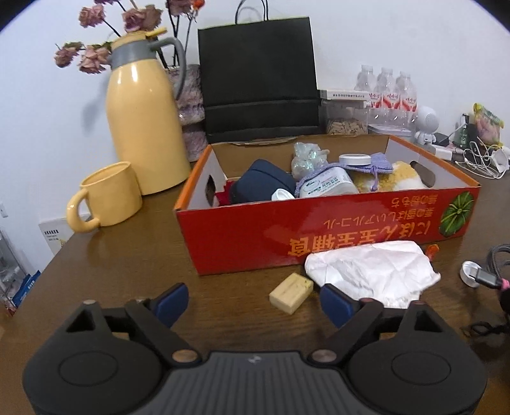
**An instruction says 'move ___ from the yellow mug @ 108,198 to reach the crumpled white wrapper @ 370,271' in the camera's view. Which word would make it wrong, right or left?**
left

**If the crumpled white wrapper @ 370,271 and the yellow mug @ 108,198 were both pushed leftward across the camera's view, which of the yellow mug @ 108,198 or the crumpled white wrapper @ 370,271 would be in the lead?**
the yellow mug

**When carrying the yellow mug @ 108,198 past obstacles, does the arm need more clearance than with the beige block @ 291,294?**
yes

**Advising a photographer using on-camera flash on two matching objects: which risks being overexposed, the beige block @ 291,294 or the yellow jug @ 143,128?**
the beige block

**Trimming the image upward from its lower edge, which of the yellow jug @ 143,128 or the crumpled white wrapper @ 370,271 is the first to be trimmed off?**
the crumpled white wrapper

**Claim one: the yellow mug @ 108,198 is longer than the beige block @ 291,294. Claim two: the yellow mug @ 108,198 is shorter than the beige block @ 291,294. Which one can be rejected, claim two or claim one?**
claim two

